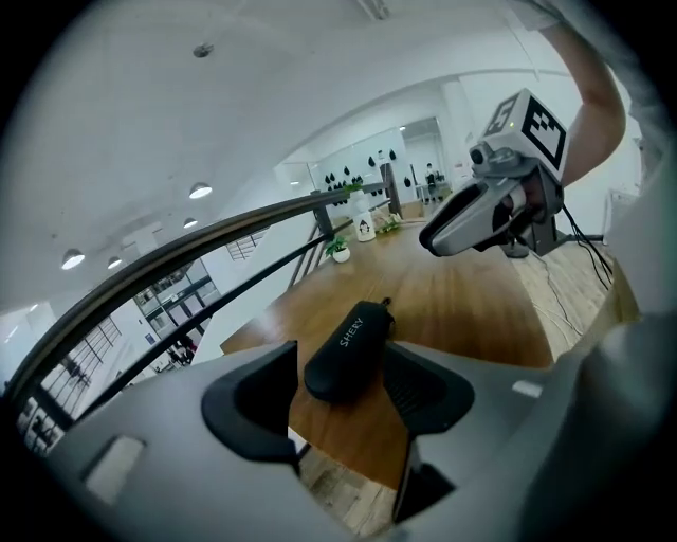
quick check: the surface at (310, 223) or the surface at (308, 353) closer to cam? The surface at (308, 353)
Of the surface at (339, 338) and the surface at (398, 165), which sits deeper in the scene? The surface at (398, 165)
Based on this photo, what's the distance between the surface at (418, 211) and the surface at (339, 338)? Roughly 3.84 metres
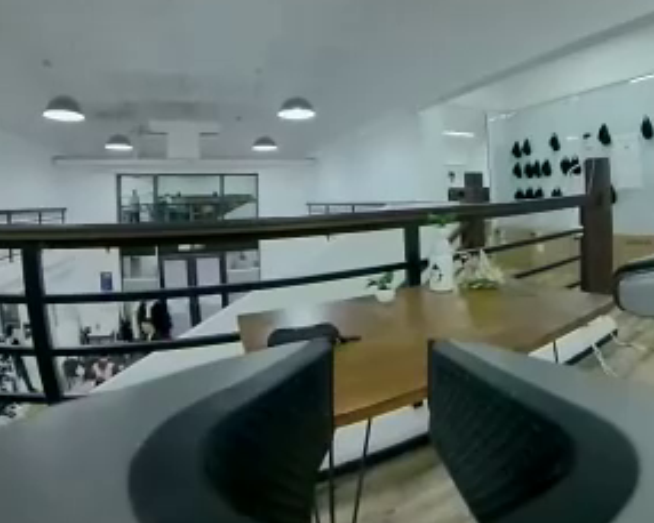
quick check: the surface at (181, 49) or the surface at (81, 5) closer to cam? The surface at (81, 5)
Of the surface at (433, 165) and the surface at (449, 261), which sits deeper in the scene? The surface at (433, 165)
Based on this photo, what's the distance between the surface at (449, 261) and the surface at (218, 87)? Roughly 5.25 metres
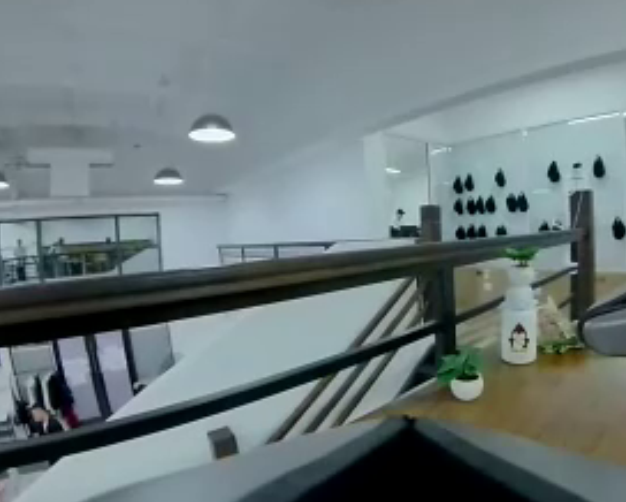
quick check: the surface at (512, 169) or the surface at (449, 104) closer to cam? The surface at (449, 104)
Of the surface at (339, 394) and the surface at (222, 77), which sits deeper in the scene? The surface at (222, 77)
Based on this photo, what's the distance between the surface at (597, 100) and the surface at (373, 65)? Roughly 2.53 metres
